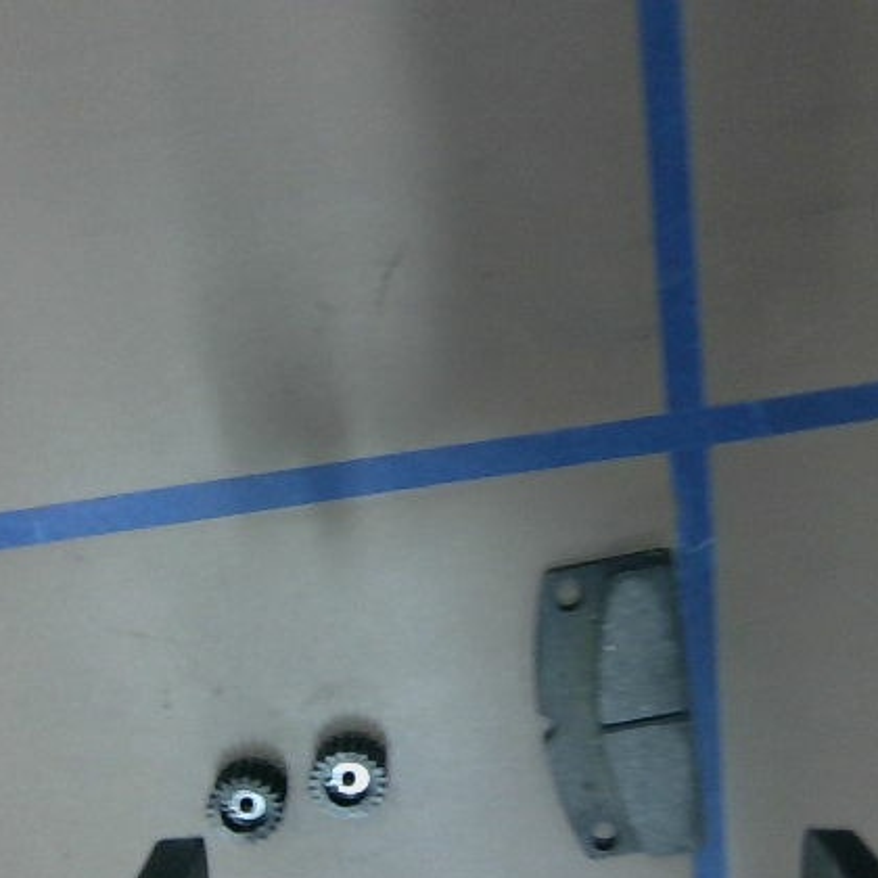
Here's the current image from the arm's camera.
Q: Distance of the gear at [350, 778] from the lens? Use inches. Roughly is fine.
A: 11
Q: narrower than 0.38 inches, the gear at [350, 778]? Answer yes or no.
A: no
